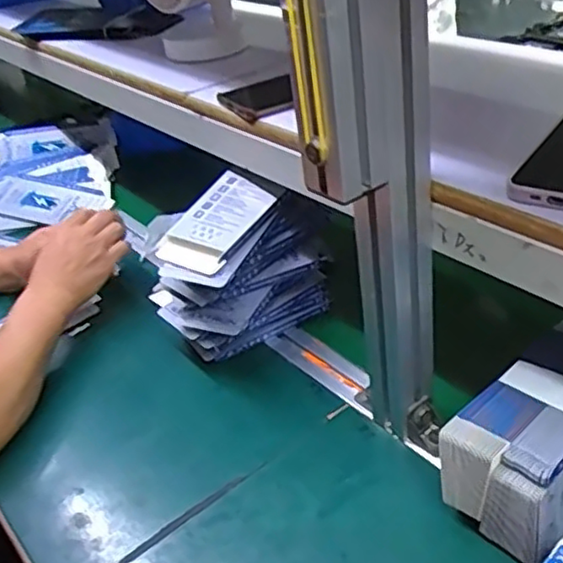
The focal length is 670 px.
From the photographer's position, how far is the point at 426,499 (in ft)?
1.730

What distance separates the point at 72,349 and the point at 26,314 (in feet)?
0.369

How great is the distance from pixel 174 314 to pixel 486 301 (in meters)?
0.475

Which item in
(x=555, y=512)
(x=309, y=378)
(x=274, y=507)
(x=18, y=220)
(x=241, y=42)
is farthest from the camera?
(x=18, y=220)

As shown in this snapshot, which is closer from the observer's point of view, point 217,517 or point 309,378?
point 217,517

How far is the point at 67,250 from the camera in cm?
78.5

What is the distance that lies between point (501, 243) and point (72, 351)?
0.538m

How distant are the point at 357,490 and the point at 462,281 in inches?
18.56

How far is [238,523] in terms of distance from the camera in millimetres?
538

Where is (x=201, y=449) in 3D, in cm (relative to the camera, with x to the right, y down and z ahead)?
(-7.3, 15.7, 61.9)

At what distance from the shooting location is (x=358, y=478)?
1.816 feet

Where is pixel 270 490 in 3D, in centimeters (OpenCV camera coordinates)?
(-0.9, 17.7, 55.8)

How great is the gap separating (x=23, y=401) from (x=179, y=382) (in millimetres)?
150

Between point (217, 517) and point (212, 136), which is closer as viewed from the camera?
point (217, 517)

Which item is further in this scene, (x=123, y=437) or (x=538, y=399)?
(x=123, y=437)

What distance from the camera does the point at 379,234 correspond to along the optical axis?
0.478 meters

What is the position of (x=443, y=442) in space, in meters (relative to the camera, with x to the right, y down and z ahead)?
(0.116, 0.115, 0.463)

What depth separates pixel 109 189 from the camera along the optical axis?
1.074 meters

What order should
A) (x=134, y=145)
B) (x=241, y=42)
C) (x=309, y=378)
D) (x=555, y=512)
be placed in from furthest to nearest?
(x=134, y=145) > (x=241, y=42) > (x=309, y=378) > (x=555, y=512)

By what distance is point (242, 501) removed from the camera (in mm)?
555

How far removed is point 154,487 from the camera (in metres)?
0.588

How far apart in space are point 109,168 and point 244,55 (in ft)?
1.341

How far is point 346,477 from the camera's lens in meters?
0.555
